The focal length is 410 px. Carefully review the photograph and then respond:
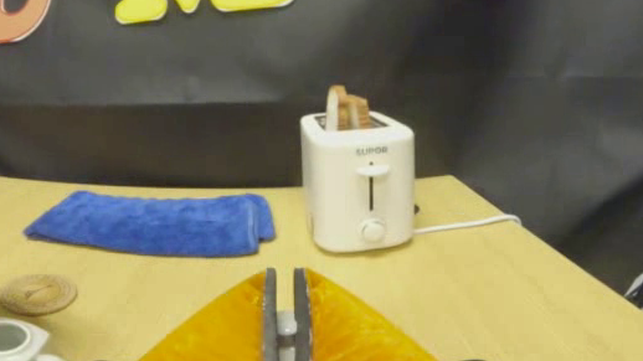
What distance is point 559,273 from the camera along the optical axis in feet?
1.211

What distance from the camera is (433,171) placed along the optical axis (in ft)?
2.247

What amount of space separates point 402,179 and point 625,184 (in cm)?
44.8

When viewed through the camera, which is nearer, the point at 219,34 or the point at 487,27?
the point at 487,27

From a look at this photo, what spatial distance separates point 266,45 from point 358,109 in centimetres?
22.8

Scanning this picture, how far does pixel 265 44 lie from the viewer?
1.999 feet

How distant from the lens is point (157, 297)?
0.387m

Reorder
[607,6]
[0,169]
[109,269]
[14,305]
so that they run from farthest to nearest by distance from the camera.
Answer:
1. [0,169]
2. [607,6]
3. [109,269]
4. [14,305]

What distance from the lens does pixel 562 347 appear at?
26.3cm

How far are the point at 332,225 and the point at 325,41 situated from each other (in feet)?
1.095

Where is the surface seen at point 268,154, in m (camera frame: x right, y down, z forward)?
(-0.090, -0.050, 0.680)

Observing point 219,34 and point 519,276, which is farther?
point 219,34

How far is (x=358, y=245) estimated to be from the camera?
466 millimetres

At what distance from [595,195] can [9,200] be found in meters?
1.067

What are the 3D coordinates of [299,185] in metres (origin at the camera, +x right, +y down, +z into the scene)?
(-0.038, 0.011, 0.706)

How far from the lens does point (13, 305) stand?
30.9cm

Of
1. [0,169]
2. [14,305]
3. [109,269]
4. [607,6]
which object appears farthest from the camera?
[0,169]

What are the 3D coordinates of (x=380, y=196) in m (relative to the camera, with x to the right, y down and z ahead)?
(0.066, 0.022, 0.445)

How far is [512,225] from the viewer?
496 millimetres

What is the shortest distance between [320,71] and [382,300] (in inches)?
16.27

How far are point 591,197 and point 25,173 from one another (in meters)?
1.151

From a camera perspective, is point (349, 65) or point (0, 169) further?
point (0, 169)

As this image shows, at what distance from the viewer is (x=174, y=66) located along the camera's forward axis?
2.073 feet
